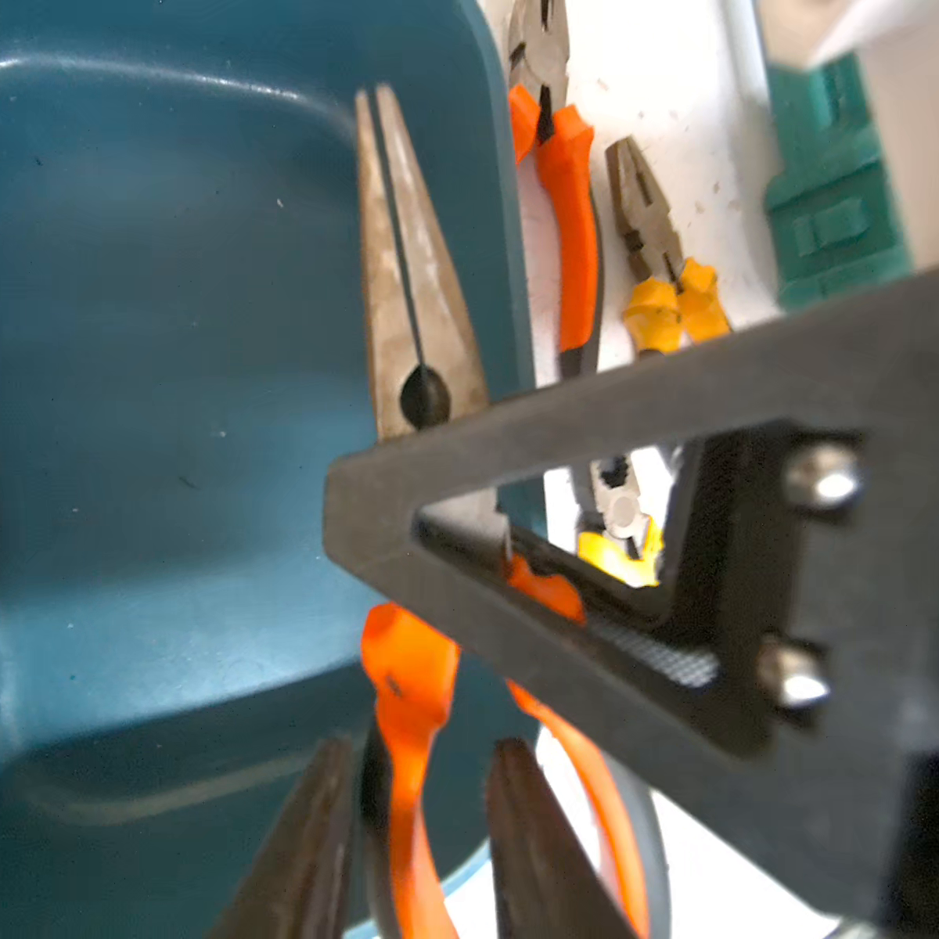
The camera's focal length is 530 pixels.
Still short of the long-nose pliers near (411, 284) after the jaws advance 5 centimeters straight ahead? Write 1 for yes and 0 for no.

0

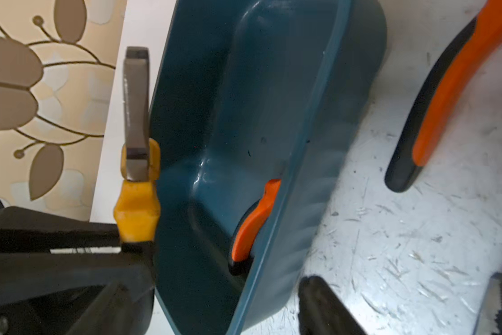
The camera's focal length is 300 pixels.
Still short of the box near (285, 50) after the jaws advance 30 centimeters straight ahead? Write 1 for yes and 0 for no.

0

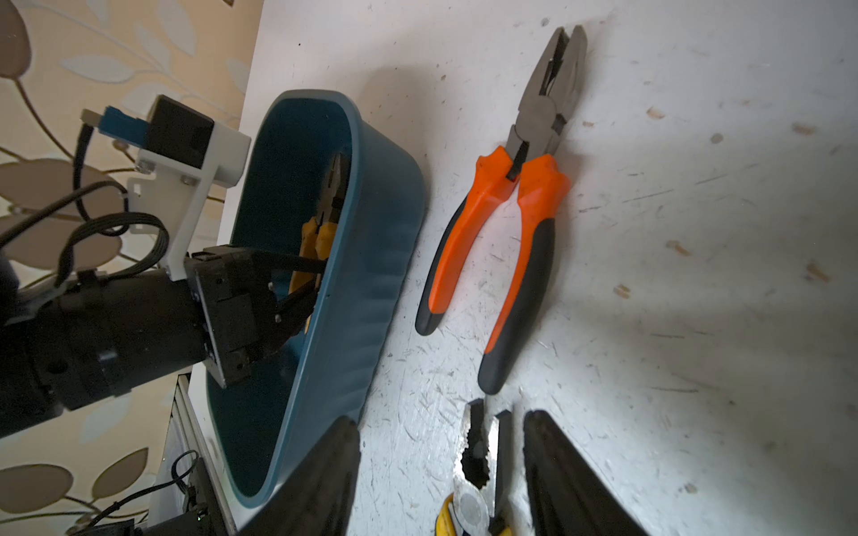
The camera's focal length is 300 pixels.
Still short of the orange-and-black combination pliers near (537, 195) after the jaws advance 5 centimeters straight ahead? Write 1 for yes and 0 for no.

1

